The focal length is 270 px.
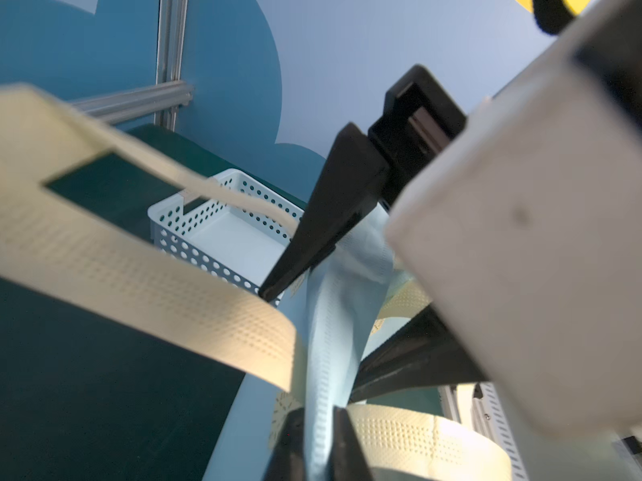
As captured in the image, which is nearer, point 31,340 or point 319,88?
point 31,340

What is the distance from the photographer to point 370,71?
1.880ft

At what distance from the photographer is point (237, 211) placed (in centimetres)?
50.2

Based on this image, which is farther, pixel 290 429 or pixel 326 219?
pixel 326 219

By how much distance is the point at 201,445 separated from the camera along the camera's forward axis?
246 millimetres

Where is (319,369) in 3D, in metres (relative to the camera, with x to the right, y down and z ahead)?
(-0.001, 0.039, 0.084)

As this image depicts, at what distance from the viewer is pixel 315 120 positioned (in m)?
0.634

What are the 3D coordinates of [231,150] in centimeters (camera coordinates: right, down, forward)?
(-22.8, -21.2, 69.7)

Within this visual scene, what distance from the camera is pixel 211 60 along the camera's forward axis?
0.606 m

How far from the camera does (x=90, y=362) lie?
25.4cm

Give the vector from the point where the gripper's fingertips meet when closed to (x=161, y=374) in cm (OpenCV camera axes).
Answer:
(-16.5, 7.5, 18.0)

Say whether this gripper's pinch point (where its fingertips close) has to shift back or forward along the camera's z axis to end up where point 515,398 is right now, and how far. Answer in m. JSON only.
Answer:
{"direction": "back", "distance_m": 0.034}

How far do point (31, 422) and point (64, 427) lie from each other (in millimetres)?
23

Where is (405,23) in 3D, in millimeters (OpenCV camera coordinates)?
(160, -382, 528)

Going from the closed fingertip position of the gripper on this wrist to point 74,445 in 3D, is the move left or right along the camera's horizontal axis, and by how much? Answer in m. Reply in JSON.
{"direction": "left", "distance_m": 0.201}

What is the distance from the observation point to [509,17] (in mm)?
500

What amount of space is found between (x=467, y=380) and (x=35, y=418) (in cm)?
32.1

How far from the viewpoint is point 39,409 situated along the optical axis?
0.218 meters

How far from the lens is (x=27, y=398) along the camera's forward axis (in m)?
0.219

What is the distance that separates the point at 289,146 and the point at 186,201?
349 millimetres

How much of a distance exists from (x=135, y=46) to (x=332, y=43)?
369 mm

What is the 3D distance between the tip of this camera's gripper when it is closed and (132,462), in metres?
0.236

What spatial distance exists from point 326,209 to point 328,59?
0.568m

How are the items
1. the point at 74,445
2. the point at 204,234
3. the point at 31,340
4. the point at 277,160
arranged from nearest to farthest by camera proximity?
1. the point at 74,445
2. the point at 31,340
3. the point at 204,234
4. the point at 277,160

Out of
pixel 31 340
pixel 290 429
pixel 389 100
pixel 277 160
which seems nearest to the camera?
pixel 290 429

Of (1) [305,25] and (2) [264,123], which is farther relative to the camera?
(2) [264,123]

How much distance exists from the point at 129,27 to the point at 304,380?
652 mm
